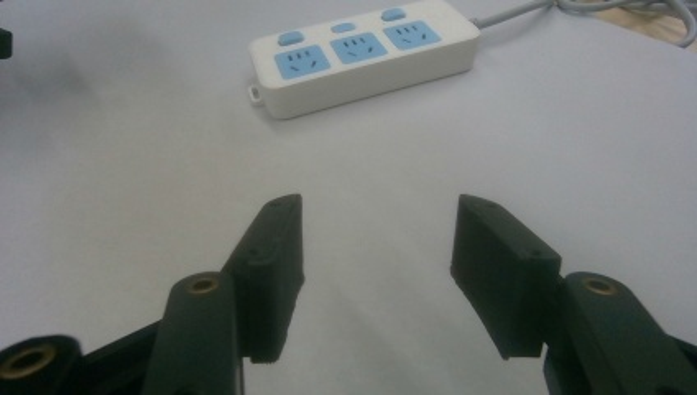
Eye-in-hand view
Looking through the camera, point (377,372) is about 155 millimeters away.
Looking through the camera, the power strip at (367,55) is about 250 millimeters away.
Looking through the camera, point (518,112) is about 250 millimeters away.
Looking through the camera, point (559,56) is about 290 millimeters away.
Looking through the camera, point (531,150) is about 228 millimeters away.
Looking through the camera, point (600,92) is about 260 millimeters away.
